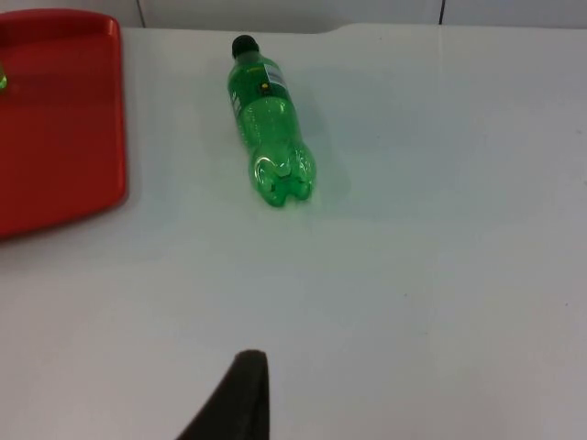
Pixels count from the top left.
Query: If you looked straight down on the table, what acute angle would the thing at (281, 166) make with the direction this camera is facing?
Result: Around 11 deg.
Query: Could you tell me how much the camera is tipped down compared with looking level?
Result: Around 48 deg.
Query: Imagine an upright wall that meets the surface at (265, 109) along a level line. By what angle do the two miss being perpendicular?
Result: Around 18 deg.
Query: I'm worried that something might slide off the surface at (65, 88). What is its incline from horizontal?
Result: Around 0 deg.
